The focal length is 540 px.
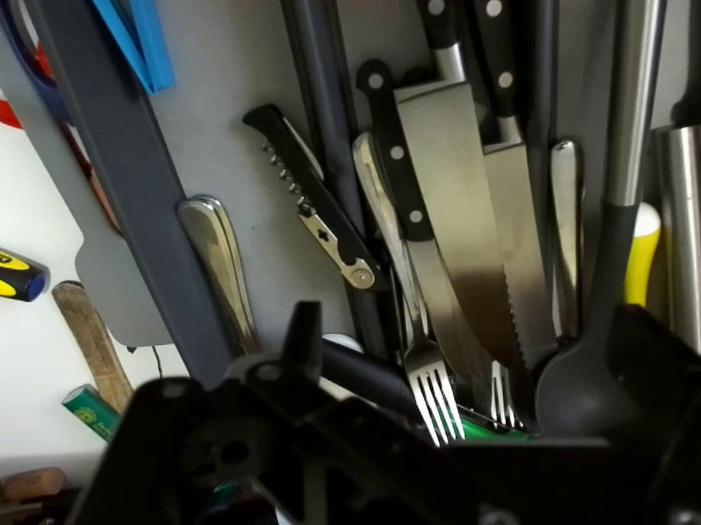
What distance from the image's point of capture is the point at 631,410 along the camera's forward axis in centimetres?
34.0

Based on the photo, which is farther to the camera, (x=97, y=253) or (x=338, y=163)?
(x=97, y=253)

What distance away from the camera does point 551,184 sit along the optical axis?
0.307 meters

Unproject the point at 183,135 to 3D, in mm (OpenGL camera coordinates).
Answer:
(-93, 71, -301)

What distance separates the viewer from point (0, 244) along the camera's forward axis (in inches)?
14.14

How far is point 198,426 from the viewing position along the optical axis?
0.104 meters

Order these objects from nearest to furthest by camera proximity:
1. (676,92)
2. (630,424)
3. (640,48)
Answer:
(640,48) < (676,92) < (630,424)

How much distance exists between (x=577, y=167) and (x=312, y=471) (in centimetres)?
26.3

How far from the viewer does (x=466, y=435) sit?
1.228ft

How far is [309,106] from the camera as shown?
11.00 inches

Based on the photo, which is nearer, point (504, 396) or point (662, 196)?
point (662, 196)

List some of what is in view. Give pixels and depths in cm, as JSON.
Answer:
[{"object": "corkscrew", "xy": [320, 205], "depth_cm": 30.6}, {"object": "silver fork", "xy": [435, 387], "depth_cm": 35.5}, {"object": "black ladle", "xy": [583, 387], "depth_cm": 34.9}]

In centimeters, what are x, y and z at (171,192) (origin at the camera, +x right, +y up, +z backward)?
(-10.5, 4.1, -31.7)

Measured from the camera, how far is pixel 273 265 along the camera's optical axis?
34.5 centimetres

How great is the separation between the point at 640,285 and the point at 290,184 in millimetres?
215

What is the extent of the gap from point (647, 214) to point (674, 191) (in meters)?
0.017

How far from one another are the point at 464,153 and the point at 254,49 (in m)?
0.121

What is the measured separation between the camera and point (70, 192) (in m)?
0.325
